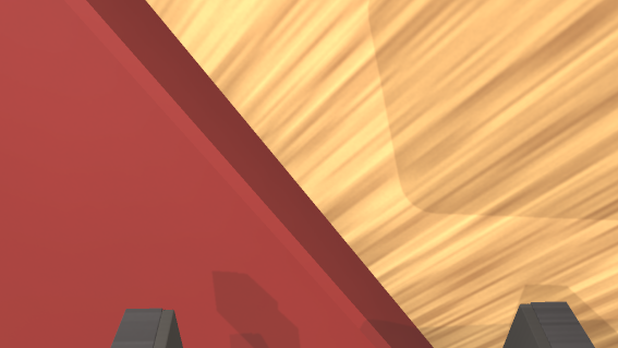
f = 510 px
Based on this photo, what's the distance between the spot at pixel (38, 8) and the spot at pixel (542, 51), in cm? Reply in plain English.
The distance of the spot at pixel (38, 8) from the spot at pixel (542, 51) is about 9 centimeters.
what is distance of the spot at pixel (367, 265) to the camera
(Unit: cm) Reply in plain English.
From the viewpoint of this photo, the spot at pixel (367, 265) is 12 centimeters away.
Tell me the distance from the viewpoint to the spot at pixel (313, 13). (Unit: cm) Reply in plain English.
The range from the camera to the spot at pixel (313, 13) is 9 centimeters.
